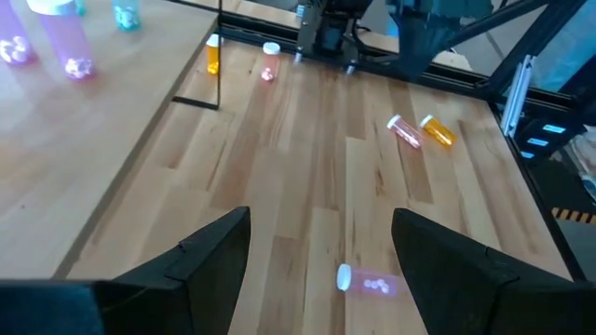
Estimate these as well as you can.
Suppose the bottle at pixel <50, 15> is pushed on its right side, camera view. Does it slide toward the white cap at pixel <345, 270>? no
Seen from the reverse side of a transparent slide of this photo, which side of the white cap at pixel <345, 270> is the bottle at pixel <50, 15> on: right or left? right
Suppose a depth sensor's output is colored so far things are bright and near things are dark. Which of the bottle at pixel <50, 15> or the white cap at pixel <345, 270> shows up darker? the bottle
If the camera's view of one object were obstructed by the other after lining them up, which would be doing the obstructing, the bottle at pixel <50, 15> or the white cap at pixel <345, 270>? the bottle
